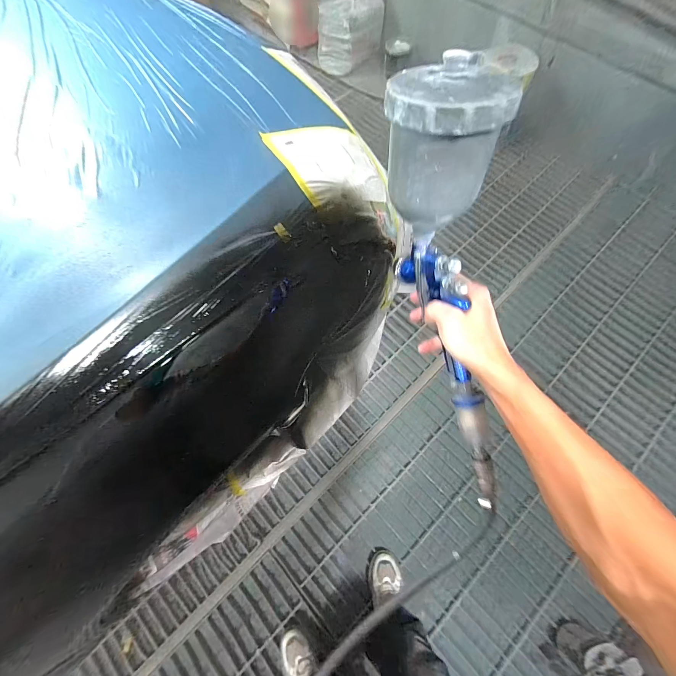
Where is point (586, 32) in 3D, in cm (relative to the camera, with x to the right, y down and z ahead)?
(91.9, -113.0, 112.8)

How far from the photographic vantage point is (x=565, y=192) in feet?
4.51

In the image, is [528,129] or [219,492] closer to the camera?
[219,492]

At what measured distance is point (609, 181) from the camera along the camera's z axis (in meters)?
1.32

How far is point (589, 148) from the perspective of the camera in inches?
51.77

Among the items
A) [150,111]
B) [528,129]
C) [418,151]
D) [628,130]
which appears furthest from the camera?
[528,129]

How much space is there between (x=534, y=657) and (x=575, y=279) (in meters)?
1.29

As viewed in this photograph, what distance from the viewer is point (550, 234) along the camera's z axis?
133.2 centimetres

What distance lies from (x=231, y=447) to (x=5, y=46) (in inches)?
33.43

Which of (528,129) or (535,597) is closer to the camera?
(535,597)

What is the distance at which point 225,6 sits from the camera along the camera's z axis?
180.7cm

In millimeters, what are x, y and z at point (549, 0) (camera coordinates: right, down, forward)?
(794, -1268, 1146)

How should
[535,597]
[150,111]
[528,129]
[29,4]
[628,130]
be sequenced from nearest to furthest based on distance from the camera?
1. [150,111]
2. [29,4]
3. [535,597]
4. [628,130]
5. [528,129]

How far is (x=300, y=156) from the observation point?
0.54 m

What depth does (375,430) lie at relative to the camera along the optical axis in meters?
1.16

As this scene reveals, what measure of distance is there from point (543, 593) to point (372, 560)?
1.694 ft

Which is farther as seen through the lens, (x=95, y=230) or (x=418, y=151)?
(x=95, y=230)

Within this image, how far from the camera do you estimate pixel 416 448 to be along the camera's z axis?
1.13m

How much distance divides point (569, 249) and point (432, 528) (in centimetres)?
126.6

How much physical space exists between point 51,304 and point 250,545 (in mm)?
1002

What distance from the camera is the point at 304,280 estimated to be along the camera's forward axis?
0.51 meters

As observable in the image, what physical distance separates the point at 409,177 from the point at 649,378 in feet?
4.70

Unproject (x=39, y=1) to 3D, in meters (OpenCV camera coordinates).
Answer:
(-0.628, -0.708, 0.642)
